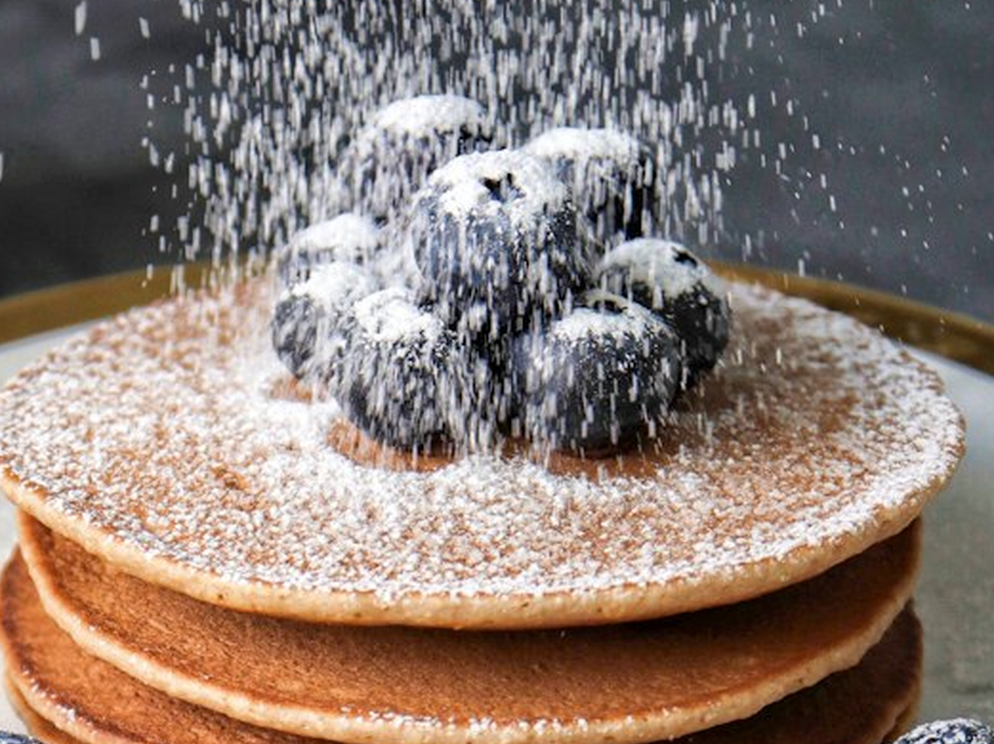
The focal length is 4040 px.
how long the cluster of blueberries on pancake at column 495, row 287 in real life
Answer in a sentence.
From one end to the other, the cluster of blueberries on pancake at column 495, row 287 is roughly 2 inches.

